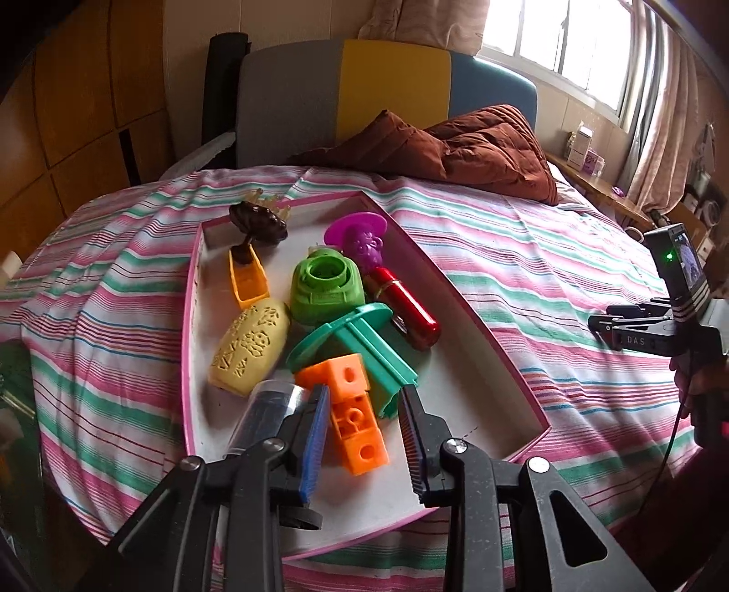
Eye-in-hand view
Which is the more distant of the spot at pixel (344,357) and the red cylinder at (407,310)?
the red cylinder at (407,310)
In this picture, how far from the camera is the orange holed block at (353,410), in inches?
5.0 in
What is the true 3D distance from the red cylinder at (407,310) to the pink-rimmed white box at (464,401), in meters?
0.071 m
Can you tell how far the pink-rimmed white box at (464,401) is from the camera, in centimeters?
16.6 cm
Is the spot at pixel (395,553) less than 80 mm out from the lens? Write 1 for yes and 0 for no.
0
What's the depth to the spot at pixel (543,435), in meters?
0.120 m
